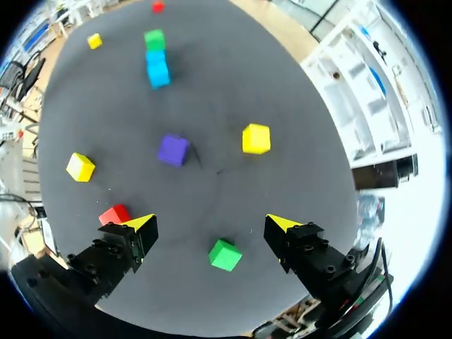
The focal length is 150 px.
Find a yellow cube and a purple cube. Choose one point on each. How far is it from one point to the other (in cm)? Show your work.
Yellow cube: at (256, 138), depth ≈ 18.8 cm
Purple cube: at (172, 150), depth ≈ 16.7 cm
Difference in the image plane ≈ 10.3 cm
Depth difference = 18.8 - 16.7 = 2.1 cm
Total distance = √(difference in the image plane² + depth difference²) = √(10.3² + 2.1²) = 10.5 cm
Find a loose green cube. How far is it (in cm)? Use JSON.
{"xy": [225, 254], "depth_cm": 15.8}
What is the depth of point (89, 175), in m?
0.161
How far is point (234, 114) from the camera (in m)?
0.222
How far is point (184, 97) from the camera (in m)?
0.212
